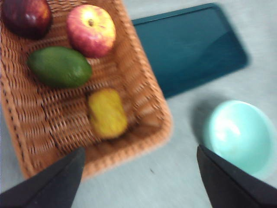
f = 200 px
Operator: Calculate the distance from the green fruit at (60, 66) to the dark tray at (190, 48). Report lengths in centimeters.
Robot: about 25.3 cm
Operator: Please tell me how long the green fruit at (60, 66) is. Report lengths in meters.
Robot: about 0.083 m
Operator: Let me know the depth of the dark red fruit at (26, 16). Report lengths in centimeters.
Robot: about 26.2 cm
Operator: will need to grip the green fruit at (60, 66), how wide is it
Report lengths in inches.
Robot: about 2.3 in
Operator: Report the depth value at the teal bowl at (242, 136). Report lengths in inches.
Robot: about 14.9 in
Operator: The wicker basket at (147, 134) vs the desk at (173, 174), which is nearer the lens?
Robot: the wicker basket
